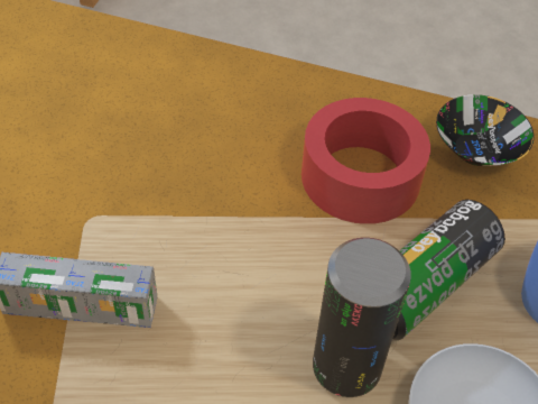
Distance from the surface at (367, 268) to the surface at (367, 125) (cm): 25.8
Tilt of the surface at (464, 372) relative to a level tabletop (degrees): 30
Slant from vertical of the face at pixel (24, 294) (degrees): 0
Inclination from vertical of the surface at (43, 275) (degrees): 90
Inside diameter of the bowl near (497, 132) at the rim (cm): 8.9
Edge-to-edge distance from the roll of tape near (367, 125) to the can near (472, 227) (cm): 3.6
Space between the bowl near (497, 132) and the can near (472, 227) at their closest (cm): 5.4
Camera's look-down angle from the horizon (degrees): 50
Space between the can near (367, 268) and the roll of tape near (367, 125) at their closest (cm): 11.5
